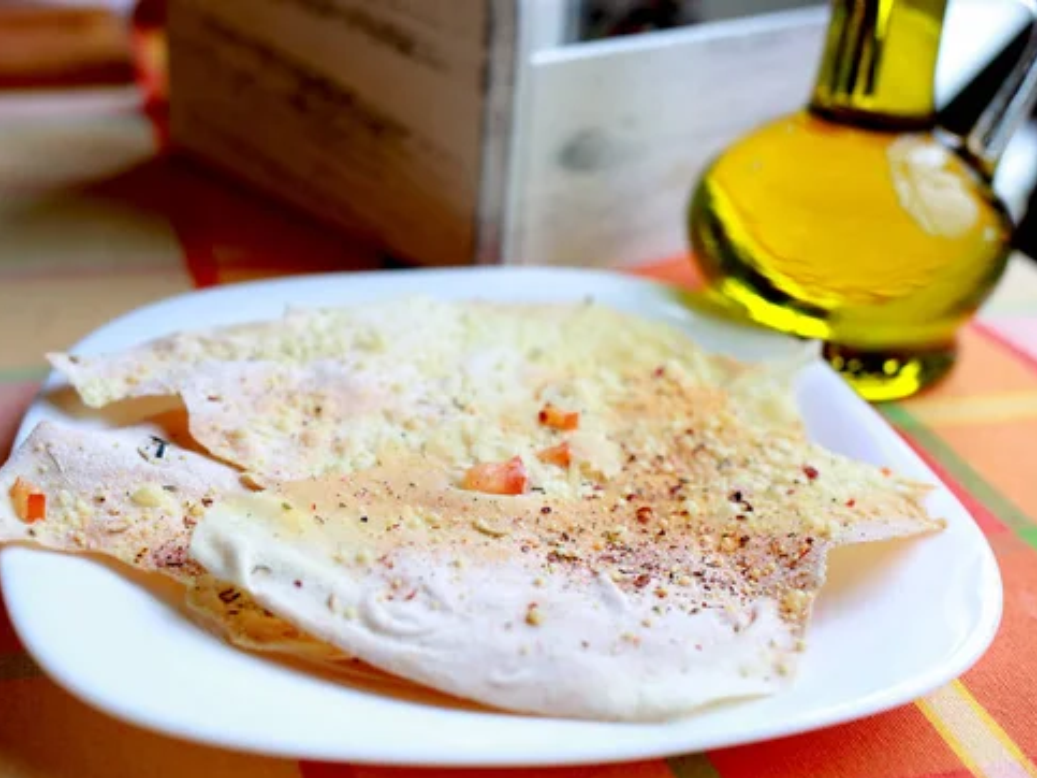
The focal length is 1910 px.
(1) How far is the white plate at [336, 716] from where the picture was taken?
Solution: Approx. 456 millimeters.
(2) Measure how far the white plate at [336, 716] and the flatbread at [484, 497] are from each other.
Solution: Approx. 100 millimeters.
